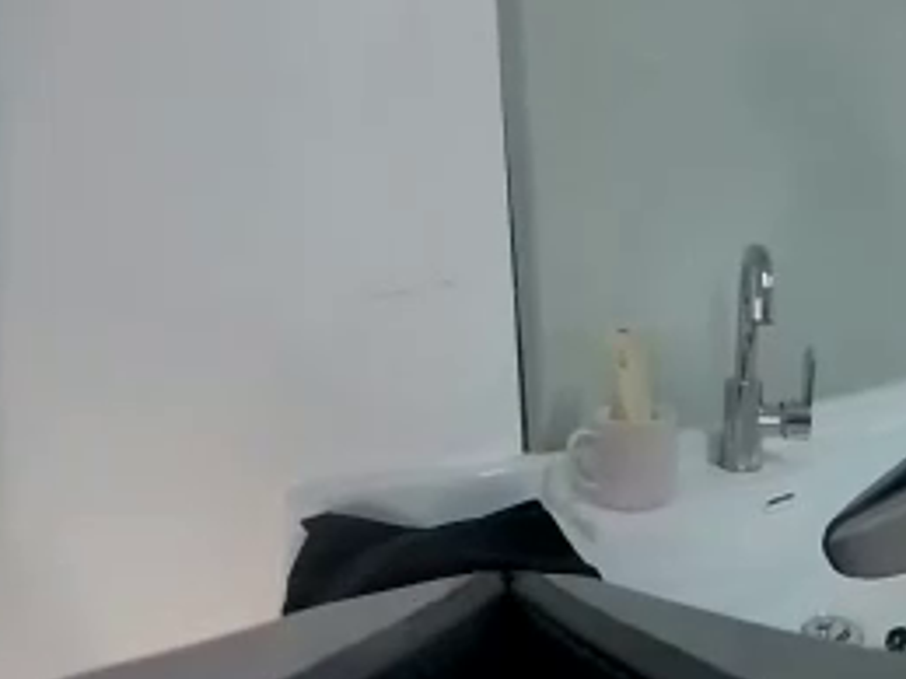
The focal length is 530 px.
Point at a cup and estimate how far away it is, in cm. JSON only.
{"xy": [620, 463], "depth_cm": 50.3}
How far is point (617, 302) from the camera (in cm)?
74.1
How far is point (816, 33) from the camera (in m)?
0.871
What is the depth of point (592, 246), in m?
0.733
